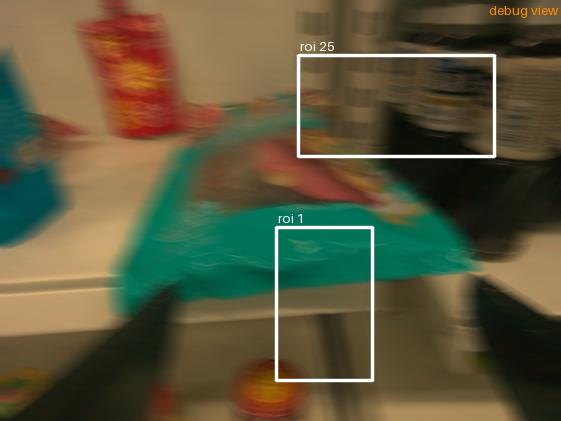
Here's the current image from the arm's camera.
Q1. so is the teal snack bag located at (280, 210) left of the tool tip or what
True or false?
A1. true

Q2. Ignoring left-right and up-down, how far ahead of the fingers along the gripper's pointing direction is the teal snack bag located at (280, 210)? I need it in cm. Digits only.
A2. 12.2

